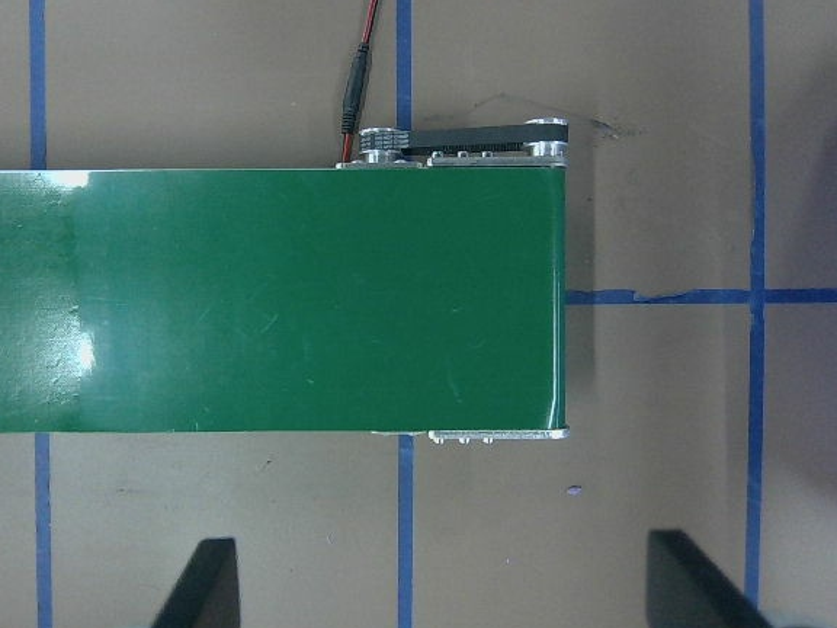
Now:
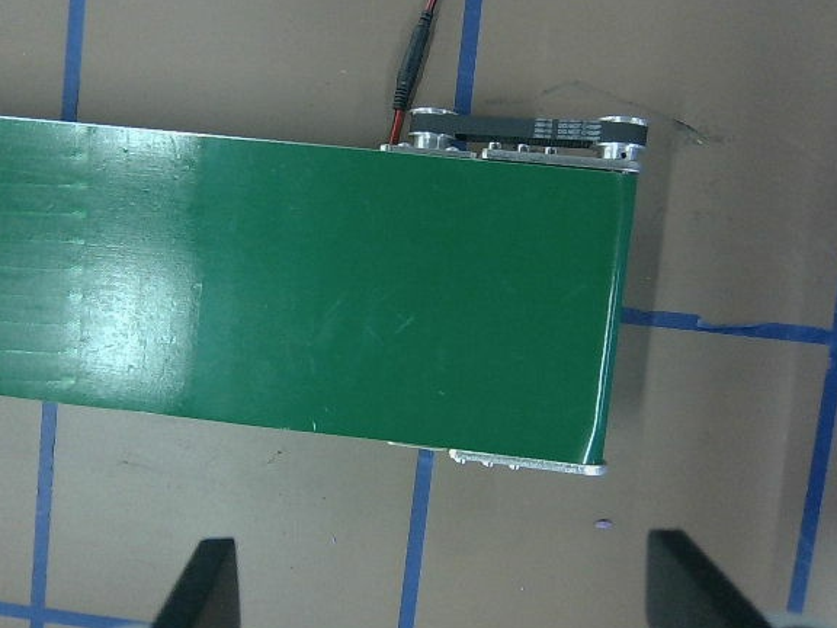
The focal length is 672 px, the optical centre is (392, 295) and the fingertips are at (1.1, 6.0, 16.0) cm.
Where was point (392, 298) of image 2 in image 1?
[352, 298]
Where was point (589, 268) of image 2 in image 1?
[531, 255]
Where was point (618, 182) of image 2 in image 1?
[548, 176]
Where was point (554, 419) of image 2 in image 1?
[517, 392]
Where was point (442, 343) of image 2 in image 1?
[403, 335]
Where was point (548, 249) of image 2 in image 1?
[494, 241]
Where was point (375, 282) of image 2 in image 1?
[338, 286]
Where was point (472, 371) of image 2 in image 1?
[438, 357]
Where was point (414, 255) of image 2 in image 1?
[373, 258]
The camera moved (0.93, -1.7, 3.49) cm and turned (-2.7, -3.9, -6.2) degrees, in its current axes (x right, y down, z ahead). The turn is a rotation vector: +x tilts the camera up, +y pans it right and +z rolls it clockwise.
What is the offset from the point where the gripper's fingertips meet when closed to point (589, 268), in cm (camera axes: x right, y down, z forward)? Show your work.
In image 1: (531, 255)
Lens distortion: small
With the camera's turn undone = (531, 255) rotated by (2.7, 3.9, 6.2) degrees = (585, 240)
Parallax in y = 240 − 268 = -28 px
Pixels from centre = 240 − 295 = -55 px
Depth = (focal length × move down − pixels from centre × move ahead) ÷ parallax = (672 × (-1.7) − (-55) × 3.49) ÷ (-28) = (-1142.4 − (-191.95)) ÷ (-28) = -950.45 ÷ (-28) = 33.9 cm
Right of the camera = (x − centre x) × depth ÷ focal length = (589 − 392) × 33.9 ÷ 672 = 9.9 cm
Down from the camera = (y − centre y) × depth ÷ focal length = (268 − 295) × 33.9 ÷ 672 = -1.4 cm
From the fingertips = (right, down, depth) − fingertips = (9.9, -1.4, 33.9) − (1.1, 6.0, 16.0) = (8.8, -7.4, 17.9) cm
Is that point where the fingertips would close? no
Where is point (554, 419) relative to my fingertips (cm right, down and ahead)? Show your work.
In image 1: (517, 392)
Lens distortion: small
With the camera's turn undone = (517, 392) rotated by (2.7, 3.9, 6.2) degrees = (554, 377)
Parallax in y = 377 − 419 = -42 px
Pixels from centre = 377 − 295 = 82 px
Depth = (focal length × move down − pixels from centre × move ahead) ÷ parallax = (672 × (-1.7) − 82 × 3.49) ÷ (-42) = (-1142.4 − 286.18) ÷ (-42) = -1428.58 ÷ (-42) = 34.0 cm
Right of the camera = (x − centre x) × depth ÷ focal length = (554 − 392) × 34.0 ÷ 672 = 8.2 cm
Down from the camera = (y − centre y) × depth ÷ focal length = (419 − 295) × 34.0 ÷ 672 = 6.3 cm
From the fingertips = (right, down, depth) − fingertips = (8.2, 6.3, 34.0) − (1.1, 6.0, 16.0) = (7.1, 0.3, 18.0) cm
Is that point where the fingertips would close? no
